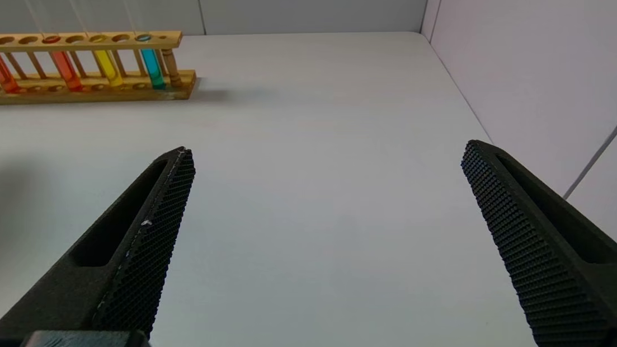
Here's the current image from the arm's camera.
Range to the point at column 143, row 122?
47.3 centimeters.

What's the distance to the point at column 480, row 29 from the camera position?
51.3 centimeters.

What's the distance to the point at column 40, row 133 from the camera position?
43.7 centimeters.

